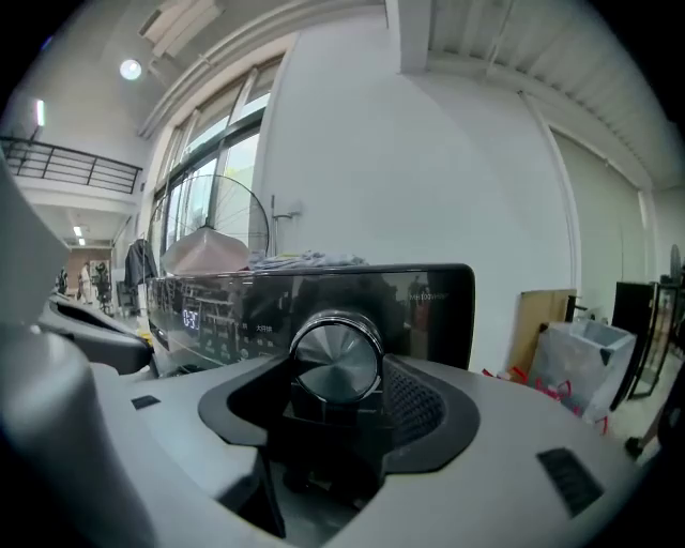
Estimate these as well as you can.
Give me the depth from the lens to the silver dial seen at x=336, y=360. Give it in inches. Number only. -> 3.6
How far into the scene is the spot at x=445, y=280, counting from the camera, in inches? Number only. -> 4.0
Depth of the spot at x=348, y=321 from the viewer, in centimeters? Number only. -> 9.4
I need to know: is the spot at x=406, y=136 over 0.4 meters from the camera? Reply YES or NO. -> YES
